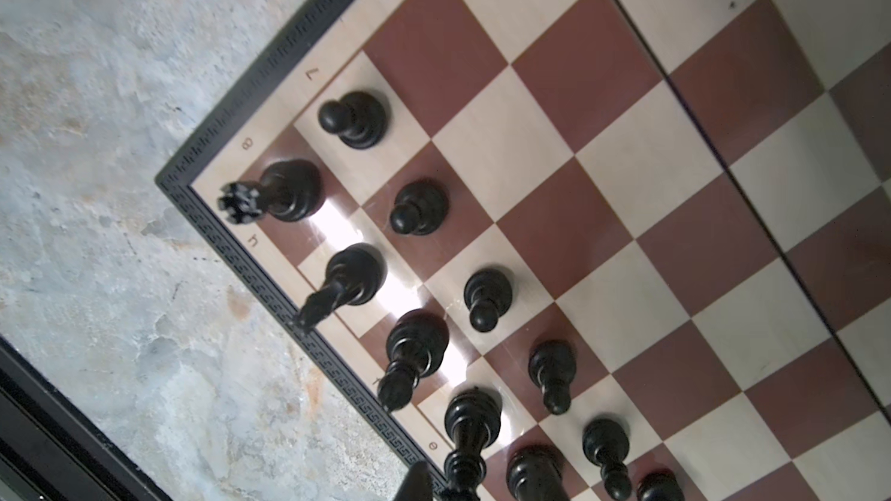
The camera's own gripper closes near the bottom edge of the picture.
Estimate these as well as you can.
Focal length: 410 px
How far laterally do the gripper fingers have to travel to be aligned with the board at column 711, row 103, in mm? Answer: right: 68
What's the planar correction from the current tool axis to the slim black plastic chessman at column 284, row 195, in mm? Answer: left: 56 / up: 47
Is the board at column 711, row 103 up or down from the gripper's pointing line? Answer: up
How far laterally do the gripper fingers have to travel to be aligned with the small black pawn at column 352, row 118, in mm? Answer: left: 31
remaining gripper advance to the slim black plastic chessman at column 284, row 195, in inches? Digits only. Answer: 2.1
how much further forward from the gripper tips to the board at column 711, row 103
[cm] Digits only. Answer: 5.9
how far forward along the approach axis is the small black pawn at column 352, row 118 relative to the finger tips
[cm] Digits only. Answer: 4.8
